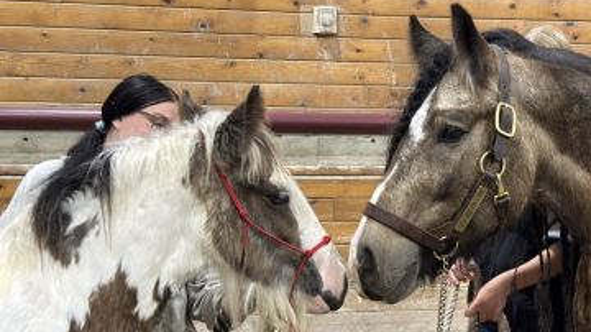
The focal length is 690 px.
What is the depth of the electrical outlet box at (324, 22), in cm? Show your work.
Opposite edges: (324, 6), (324, 34)
Real span ~ 19.7 cm
Span in pixels = 34 - 6 = 28 px
Depth = focal length * real span / span in pixels = 690 * 19.7 / 28 = 485.5 cm
